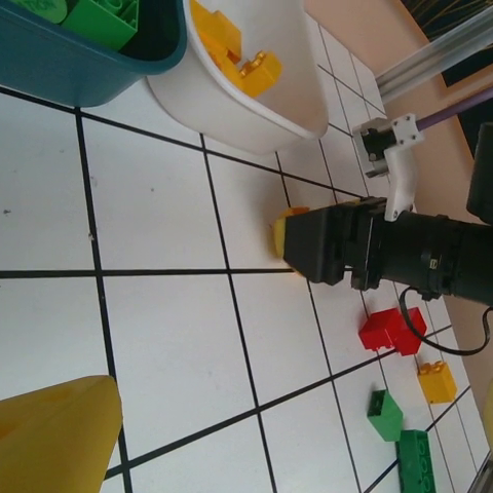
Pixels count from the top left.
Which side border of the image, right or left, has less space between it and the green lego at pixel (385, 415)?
Right.
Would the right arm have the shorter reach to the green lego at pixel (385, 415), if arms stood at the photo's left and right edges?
Yes.
